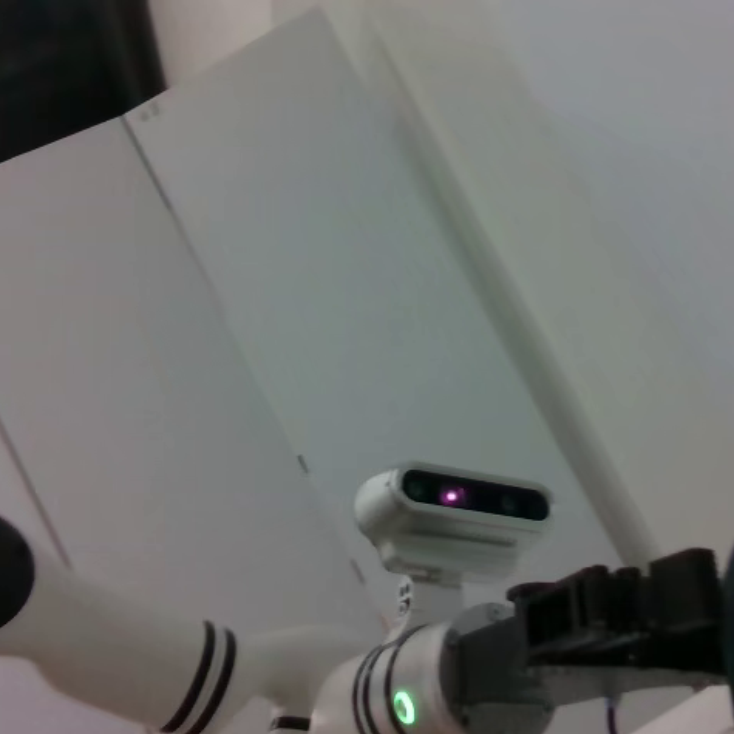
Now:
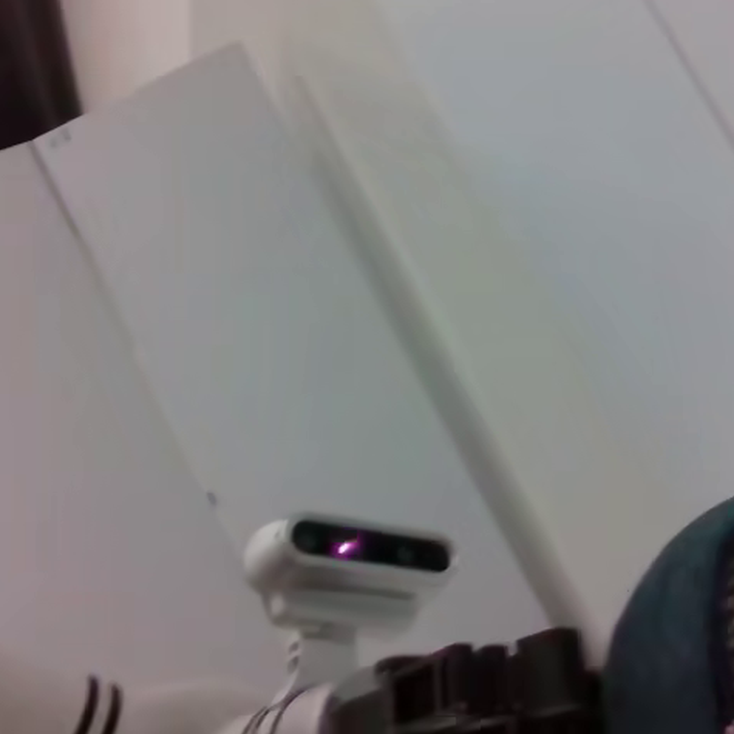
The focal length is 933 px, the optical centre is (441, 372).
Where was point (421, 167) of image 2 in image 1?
[504, 128]
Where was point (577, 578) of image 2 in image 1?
[666, 539]
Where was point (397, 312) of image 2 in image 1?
[481, 276]
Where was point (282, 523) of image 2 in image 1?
[391, 473]
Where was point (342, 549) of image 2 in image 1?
[449, 497]
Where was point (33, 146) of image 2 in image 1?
[124, 120]
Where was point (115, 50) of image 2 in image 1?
[197, 24]
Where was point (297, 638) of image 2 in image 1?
[407, 582]
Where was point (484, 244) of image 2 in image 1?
[569, 204]
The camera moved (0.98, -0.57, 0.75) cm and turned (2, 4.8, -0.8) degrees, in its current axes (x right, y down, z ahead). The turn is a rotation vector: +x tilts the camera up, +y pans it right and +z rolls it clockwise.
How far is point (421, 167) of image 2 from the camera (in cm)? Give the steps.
In image 1: (504, 128)
Lens distortion: small
With the camera's turn undone = (504, 128) rotated by (-2, -4.8, 0.8) degrees = (429, 163)
Disparity in x = 429 - 421 = 8 px, too small to triangulate
Estimated depth ≈ 116.1 cm
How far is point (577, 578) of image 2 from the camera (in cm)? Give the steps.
In image 1: (666, 539)
Lens distortion: small
With the camera's turn undone = (666, 539) rotated by (-2, -4.8, 0.8) degrees = (583, 572)
Disparity in x = 583 - 577 = 6 px, too small to triangulate
Estimated depth ≈ 129.5 cm
